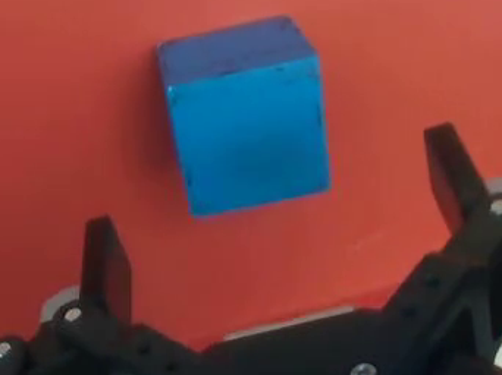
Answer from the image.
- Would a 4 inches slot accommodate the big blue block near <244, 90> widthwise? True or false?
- True
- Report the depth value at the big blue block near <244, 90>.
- 0.289 meters
